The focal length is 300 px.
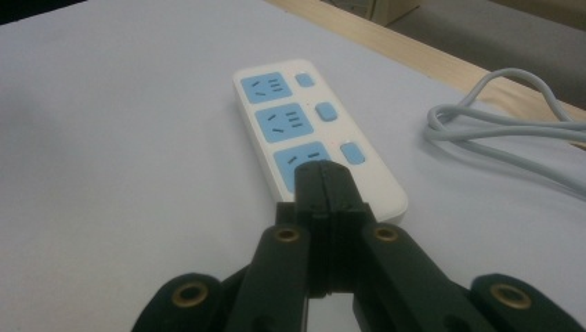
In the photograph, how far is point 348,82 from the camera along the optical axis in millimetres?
295

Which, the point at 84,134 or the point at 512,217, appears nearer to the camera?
the point at 512,217

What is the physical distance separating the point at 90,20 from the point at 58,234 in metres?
0.293

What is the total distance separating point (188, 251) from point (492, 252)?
0.623 ft

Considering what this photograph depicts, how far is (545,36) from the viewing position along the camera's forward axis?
1.709m

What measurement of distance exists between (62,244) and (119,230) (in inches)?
1.29

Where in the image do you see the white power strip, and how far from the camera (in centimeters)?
[304,125], 21.2 centimeters

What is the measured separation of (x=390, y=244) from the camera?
0.068 meters

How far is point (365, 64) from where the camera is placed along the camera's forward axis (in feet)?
1.034

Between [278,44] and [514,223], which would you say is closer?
[514,223]

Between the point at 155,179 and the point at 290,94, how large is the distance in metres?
0.118

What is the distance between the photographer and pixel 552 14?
1.198 meters

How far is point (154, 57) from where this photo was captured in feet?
1.029

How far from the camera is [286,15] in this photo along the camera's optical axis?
382 mm

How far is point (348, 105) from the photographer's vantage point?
10.76 inches

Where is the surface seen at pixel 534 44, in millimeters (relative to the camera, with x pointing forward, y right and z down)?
(1650, 1337, -669)

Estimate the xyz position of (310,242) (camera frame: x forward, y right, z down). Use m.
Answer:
(0.070, 0.004, 0.018)

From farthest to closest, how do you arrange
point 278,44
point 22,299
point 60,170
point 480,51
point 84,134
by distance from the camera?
point 480,51
point 278,44
point 84,134
point 60,170
point 22,299
